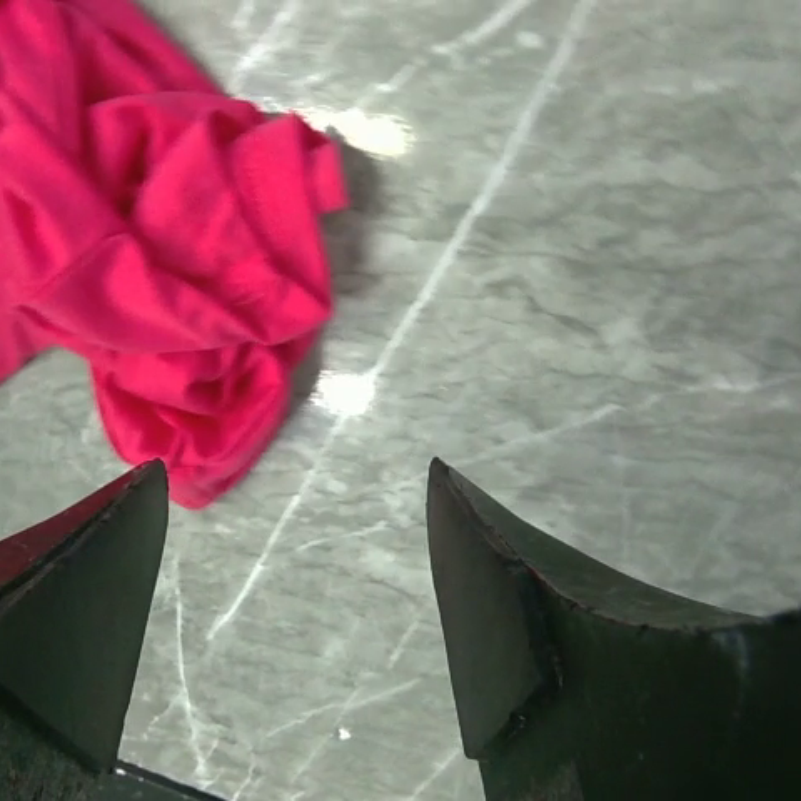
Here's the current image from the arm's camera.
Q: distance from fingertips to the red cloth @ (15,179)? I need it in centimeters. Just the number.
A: 14.6
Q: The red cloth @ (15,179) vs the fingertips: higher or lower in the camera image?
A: higher
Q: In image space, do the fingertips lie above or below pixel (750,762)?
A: above
